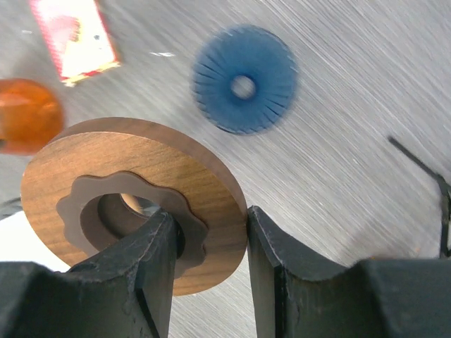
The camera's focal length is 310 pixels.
- range to the blue ribbed cone: 28.8 cm.
- object width the blue ribbed cone: 9.3 cm.
